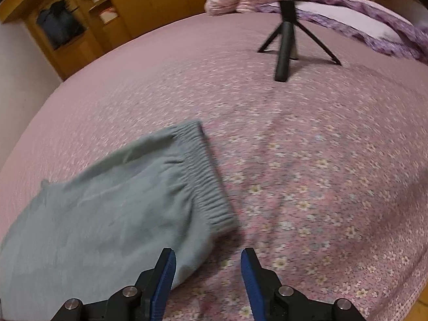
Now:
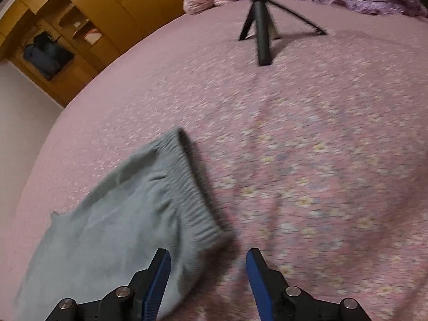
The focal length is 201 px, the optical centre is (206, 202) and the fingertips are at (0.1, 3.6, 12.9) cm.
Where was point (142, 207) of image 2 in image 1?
[152, 187]
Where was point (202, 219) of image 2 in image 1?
[218, 204]
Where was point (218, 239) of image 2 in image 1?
[231, 224]
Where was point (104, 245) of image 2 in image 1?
[100, 220]
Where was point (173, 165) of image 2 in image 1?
[192, 153]
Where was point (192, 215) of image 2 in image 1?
[208, 199]
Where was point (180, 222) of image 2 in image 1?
[193, 205]
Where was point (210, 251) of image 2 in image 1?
[222, 235]
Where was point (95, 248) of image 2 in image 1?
[88, 222]
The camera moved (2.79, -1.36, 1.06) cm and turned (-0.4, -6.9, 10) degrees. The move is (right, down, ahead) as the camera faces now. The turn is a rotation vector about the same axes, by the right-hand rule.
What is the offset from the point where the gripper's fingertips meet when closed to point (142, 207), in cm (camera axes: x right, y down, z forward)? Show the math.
Match in image 1: (152, 187)
Lens distortion: small
Corrected for the turn = (152, 187) rotated by (0.4, 6.9, -10) degrees = (175, 193)
Shift in x = 175 - 142 = 33 px
Pixels from centre = 175 - 206 = -31 px
Depth = (focal length * move right - pixels from centre * move ahead) / shift = (201 * 2.79 - (-31) * 1.06) / 33 = (560.79 - (-32.86)) / 33 = 593.65 / 33 = 18.0 cm
Right of the camera ≈ -6.0 cm
Down from the camera ≈ 0.5 cm
From the fingertips = (right, down, depth) - fingertips = (-6.0, 0.5, 18.0) - (0.1, 3.6, 12.9) = (-6.1, -3.1, 5.1) cm
Between the fingers? no
